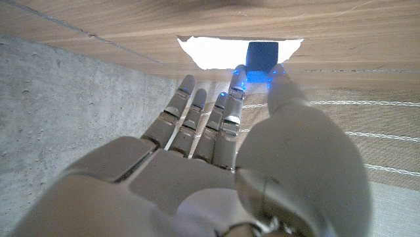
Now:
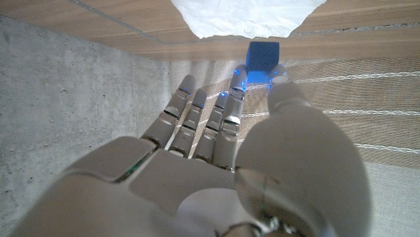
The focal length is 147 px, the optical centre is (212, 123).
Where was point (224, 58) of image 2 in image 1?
[224, 80]
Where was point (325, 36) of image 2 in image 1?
[300, 72]
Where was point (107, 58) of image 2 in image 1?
[126, 77]
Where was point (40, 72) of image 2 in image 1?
[77, 88]
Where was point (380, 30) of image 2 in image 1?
[340, 71]
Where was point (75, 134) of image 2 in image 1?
[96, 139]
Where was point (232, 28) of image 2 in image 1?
[228, 65]
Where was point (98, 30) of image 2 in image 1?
[125, 59]
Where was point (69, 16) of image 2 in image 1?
[108, 51]
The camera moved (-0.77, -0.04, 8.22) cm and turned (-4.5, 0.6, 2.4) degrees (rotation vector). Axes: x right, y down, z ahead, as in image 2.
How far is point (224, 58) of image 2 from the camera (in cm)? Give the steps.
In image 1: (224, 80)
Lens distortion: small, but non-square pixels can throw off triangulation
Depth by eye ≈ 57.9 cm
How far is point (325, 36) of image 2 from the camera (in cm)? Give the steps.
In image 1: (300, 72)
Lens distortion: small, but non-square pixels can throw off triangulation
Depth by eye ≈ 31.6 cm
